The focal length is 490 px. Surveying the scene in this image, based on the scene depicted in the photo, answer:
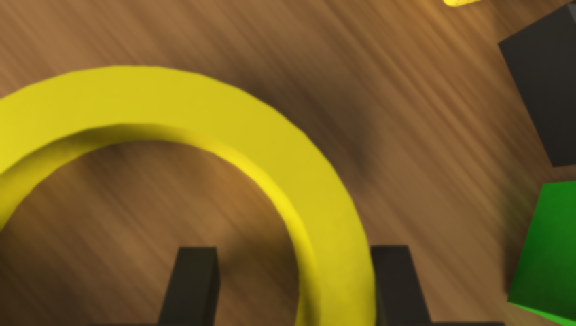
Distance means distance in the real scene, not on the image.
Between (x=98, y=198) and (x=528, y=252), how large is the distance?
0.380 ft

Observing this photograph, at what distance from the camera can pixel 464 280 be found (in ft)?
0.446

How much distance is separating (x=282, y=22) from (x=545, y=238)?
3.62 inches

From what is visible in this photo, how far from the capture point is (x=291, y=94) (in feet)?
0.436

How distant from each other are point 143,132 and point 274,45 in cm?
4.4

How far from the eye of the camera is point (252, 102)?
0.106m

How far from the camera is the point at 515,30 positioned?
0.147 meters

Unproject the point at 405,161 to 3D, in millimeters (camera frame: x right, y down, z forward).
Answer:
(33, 0, 136)

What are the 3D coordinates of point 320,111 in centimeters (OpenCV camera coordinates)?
(0.9, -1.4, 13.4)

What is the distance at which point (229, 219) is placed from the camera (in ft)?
0.415

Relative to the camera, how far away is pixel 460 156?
139mm

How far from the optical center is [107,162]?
12.3 cm

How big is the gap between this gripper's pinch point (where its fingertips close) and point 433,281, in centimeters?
4.3

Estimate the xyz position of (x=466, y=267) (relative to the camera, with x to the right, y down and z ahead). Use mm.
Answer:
(50, 29, 136)

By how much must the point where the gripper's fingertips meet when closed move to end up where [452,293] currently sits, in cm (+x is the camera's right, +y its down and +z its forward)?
(4.4, 1.2, 1.7)

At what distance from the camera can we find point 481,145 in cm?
14.1

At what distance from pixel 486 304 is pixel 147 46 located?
11.6 cm

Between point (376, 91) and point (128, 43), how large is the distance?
68mm

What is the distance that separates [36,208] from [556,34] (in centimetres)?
13.6

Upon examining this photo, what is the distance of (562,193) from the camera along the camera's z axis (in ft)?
0.434
